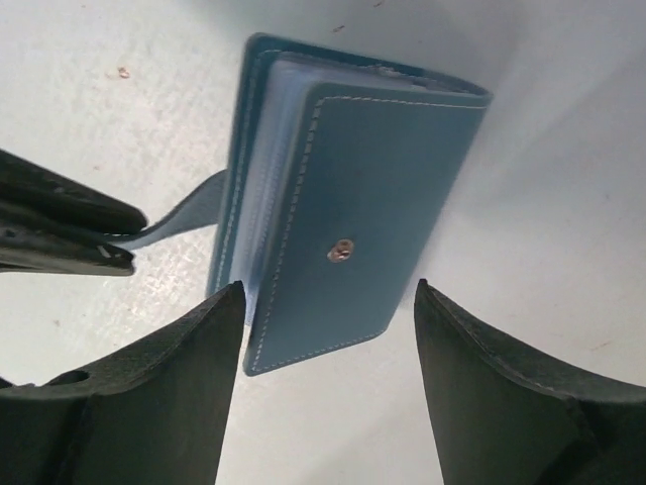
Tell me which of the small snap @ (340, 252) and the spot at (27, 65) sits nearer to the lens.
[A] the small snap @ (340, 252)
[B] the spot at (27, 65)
A
